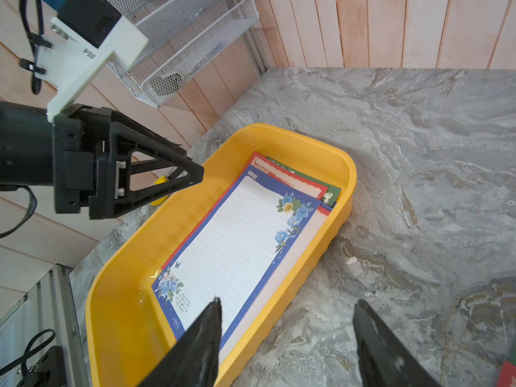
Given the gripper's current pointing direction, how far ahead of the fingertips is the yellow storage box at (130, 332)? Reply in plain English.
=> Looking down the gripper's axis, the fingertips are behind the yellow storage box at (130, 332) by 0.113 meters.
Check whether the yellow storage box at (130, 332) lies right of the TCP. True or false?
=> false
